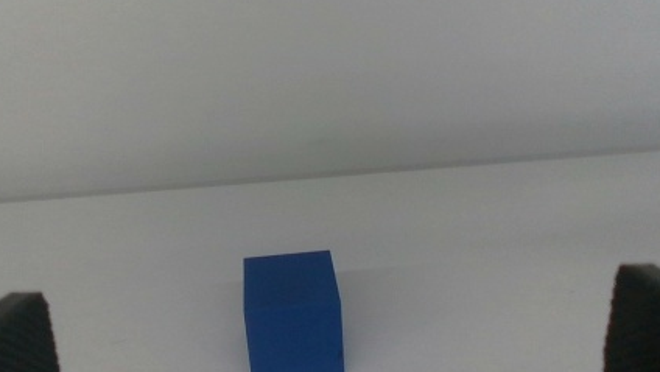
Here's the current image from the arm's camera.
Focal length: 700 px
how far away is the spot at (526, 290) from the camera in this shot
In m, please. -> 0.448 metres.
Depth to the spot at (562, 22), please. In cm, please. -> 60.1 centimetres.
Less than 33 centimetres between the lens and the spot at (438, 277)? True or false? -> False.
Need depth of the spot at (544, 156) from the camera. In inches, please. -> 25.9 inches.
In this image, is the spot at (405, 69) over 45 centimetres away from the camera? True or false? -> True.
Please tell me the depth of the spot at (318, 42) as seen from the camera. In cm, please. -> 58.3 centimetres.
